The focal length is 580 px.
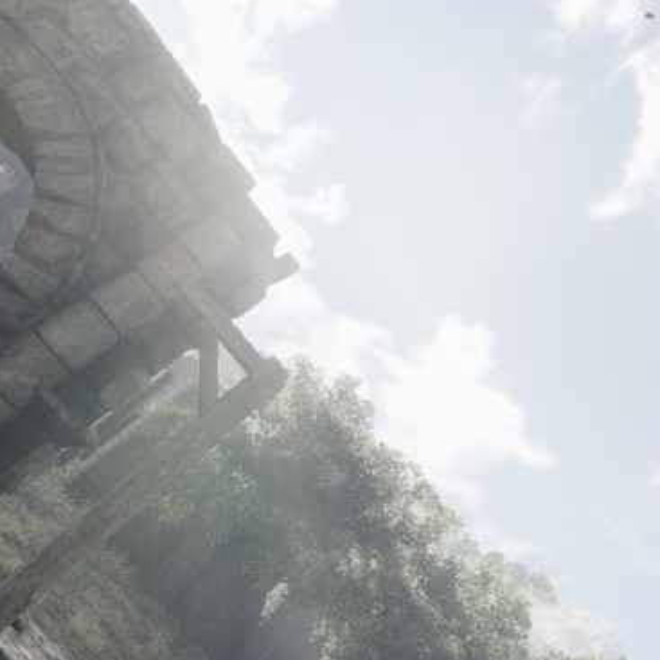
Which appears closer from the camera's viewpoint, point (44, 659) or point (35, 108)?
point (35, 108)

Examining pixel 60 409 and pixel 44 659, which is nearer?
pixel 60 409

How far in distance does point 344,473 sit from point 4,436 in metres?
8.98

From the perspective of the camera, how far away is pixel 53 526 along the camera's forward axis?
52.7 ft

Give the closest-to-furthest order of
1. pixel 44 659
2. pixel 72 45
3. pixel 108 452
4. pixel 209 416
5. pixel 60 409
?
pixel 209 416 < pixel 60 409 < pixel 72 45 < pixel 44 659 < pixel 108 452

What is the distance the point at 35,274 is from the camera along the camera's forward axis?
728cm

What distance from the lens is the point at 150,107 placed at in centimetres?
789

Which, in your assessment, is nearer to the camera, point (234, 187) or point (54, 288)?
point (54, 288)

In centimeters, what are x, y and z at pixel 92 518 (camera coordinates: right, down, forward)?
(-204, 164, 555)

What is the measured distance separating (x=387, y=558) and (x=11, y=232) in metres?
38.2

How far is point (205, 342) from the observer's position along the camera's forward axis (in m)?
6.09

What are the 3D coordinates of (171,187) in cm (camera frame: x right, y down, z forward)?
(-203, -191, 794)

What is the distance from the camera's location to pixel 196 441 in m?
5.90

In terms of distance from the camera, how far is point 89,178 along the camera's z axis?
24.7ft

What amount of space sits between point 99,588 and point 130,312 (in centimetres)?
1167

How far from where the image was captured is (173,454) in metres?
5.82

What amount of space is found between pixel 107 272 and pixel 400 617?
516 inches

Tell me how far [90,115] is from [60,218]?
52.6 inches

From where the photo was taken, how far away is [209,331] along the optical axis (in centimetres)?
611

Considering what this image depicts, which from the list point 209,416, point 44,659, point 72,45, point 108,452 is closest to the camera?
point 209,416

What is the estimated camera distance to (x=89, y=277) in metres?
7.53

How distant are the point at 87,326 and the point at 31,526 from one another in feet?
29.8

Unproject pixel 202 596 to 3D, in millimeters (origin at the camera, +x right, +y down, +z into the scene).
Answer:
(-3444, 7443, 17395)
